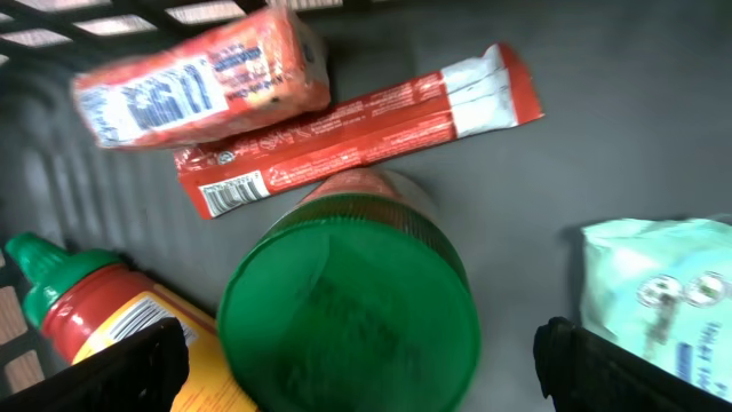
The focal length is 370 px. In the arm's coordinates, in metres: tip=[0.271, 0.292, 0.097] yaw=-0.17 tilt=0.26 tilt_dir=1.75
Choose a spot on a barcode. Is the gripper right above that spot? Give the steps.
Barcode: pixel (235, 192)
Going straight down, the gripper lands at: (363, 338)
Gap right in the image ≈ -0.063 m
Gap up in the image ≈ 0.025 m
Image right, in the arm's axes = (cos(yaw), sin(yaw)) = (cos(-0.17), sin(-0.17)) = (0.986, -0.169)
Image up, in the arm's axes = (-sin(yaw), cos(yaw)) = (0.169, 0.986)
Move = gap right · image right + gap up · image up = -0.063 · (0.986, -0.169) + 0.025 · (0.169, 0.986) = (-0.058, 0.035) m
Goal = tip + move = (0.271, 0.292) + (-0.058, 0.035) = (0.213, 0.327) m
Distance to move = √((-0.058)² + 0.035²) = 0.068 m
Lined up (within 0.02 m)? 0.068 ≥ 0.02, so no
